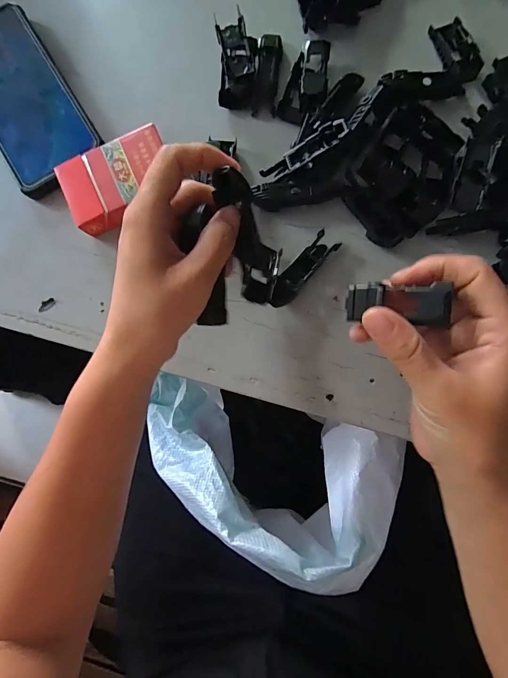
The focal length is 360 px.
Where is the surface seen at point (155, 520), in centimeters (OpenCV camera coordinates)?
(-12.4, 22.8, 45.1)

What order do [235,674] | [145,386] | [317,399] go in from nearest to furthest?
[145,386] → [317,399] → [235,674]

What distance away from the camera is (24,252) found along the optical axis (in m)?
0.300

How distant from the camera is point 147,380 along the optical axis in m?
0.220

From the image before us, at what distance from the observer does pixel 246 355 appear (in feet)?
0.938

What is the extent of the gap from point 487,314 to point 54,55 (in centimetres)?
40.5

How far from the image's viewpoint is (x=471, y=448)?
0.577ft

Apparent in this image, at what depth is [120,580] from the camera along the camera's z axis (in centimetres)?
43.2

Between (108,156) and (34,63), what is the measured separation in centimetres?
11.7

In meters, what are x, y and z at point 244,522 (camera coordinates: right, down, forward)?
(-0.009, 0.169, 0.331)

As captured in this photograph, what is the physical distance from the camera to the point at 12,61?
306mm

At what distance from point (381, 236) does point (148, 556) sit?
444mm

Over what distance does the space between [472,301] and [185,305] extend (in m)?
0.149

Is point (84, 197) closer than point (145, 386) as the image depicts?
No

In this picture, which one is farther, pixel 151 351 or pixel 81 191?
pixel 81 191

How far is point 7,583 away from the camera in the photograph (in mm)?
201

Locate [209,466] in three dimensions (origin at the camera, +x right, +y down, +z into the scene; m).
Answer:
(-0.045, 0.128, 0.359)

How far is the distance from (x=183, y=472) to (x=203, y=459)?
25 millimetres

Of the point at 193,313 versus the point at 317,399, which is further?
the point at 317,399

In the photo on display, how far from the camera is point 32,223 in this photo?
12.00 inches

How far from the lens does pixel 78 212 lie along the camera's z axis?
28.3 centimetres

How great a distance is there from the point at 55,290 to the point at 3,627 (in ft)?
0.740

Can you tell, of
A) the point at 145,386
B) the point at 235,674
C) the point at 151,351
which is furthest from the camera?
the point at 235,674
